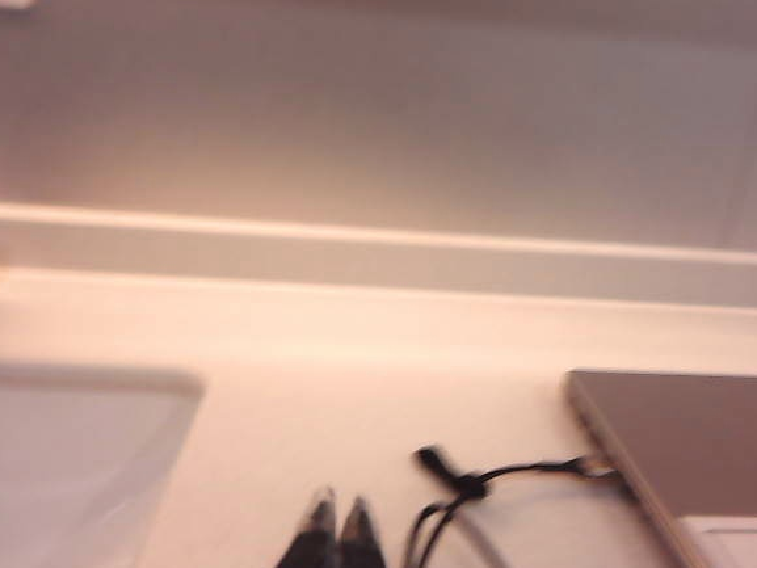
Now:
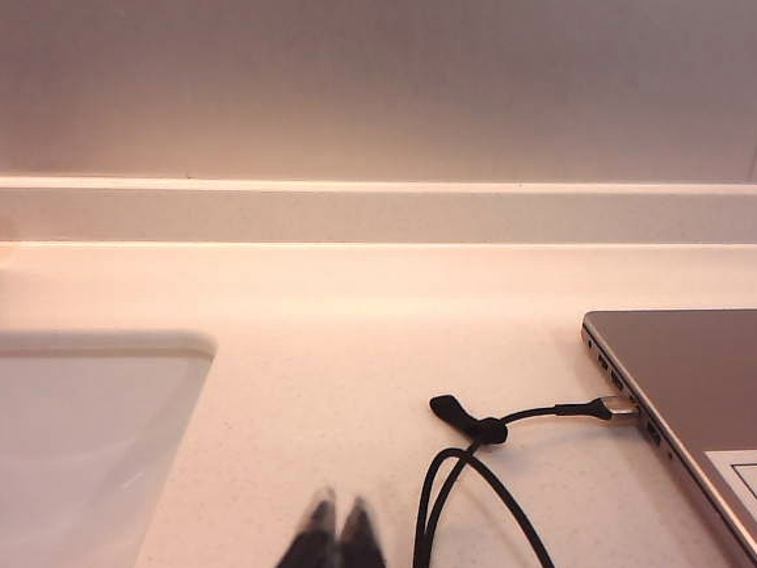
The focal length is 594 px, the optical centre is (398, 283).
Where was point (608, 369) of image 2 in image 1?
[587, 428]
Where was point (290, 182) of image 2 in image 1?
[287, 226]
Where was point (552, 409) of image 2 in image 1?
[532, 468]
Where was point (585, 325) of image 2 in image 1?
[568, 383]
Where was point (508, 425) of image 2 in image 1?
[490, 481]
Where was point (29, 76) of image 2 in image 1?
[38, 111]
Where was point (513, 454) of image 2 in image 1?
[496, 509]
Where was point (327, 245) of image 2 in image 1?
[319, 289]
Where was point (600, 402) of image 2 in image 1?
[578, 462]
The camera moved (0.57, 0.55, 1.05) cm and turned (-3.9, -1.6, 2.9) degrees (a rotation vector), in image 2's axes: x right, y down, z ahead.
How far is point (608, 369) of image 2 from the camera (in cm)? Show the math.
In image 1: (587, 428)
Lens distortion: small
With the camera's turn undone = (587, 428) rotated by (3.9, 1.6, -2.9) degrees = (609, 377)
Disparity in y = 377 - 369 = 8 px, too small to triangulate
Depth ≈ 33.8 cm
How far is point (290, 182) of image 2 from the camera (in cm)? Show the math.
In image 1: (287, 226)
Lens distortion: small
With the camera's turn undone = (287, 226) rotated by (3.9, 1.6, -2.9) degrees = (299, 191)
Disparity in x = 299 - 290 = 9 px, too small to triangulate
Depth ≈ 51.2 cm
